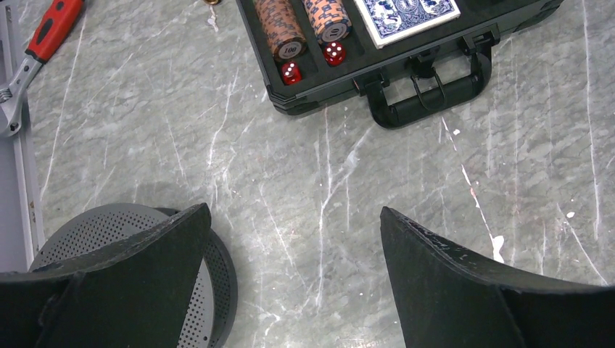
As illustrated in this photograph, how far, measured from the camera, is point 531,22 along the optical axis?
0.35m

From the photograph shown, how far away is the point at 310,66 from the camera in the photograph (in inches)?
13.79

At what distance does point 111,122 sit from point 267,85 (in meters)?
0.23

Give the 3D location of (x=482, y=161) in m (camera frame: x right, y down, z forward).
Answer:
(0.195, -0.016, 0.344)

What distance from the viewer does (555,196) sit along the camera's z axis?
329 mm

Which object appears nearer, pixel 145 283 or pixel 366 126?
pixel 145 283

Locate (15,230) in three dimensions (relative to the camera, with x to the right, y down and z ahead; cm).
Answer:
(-38.5, 7.2, 41.0)

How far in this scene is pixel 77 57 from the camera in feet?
1.40

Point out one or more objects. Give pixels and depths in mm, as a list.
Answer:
- round perforated disc (116, 232): 305 mm

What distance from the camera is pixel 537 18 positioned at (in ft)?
1.14

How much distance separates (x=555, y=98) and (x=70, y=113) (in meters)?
0.60

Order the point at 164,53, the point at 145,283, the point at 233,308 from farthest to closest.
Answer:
the point at 164,53 > the point at 233,308 > the point at 145,283

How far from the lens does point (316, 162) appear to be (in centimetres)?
36.5

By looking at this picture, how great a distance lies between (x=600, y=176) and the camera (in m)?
0.33

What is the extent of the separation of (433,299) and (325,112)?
0.31 m

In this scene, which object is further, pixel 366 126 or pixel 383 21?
pixel 366 126

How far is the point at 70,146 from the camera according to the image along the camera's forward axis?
405 mm

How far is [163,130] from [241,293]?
0.22 m
